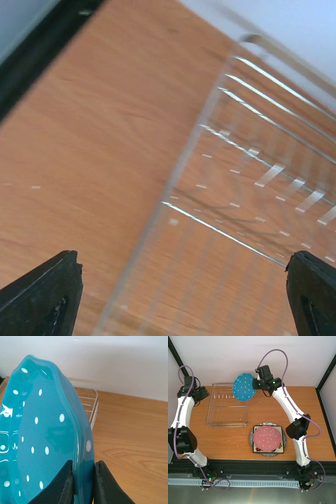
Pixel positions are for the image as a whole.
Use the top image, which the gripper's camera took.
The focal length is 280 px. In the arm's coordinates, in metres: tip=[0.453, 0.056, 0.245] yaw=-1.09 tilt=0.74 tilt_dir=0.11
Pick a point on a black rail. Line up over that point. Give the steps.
Black rail: pixel (8, 105)
Spot straight below the gripper: (121, 248)
Gap right in the picture: about -0.136 m
Gap up in the picture: about 0.159 m
Picture right, in the arm's axes = (cos(yaw), sin(yaw)) = (cos(-1.09), sin(-1.09)) = (0.462, -0.887)
Picture up, in the arm's axes = (-sin(yaw), cos(yaw)) = (0.887, 0.462)
Move = gap right * picture right + gap up * picture up = -0.136 * (0.462, -0.887) + 0.159 * (0.887, 0.462) = (0.078, 0.194) m
New position = tip + move = (0.453, 0.056) + (0.078, 0.194) = (0.531, 0.250) m
Distance to move = sqrt(0.078^2 + 0.194^2) = 0.209 m
Already lined up (within 0.02 m)? 0.209 >= 0.02, so no
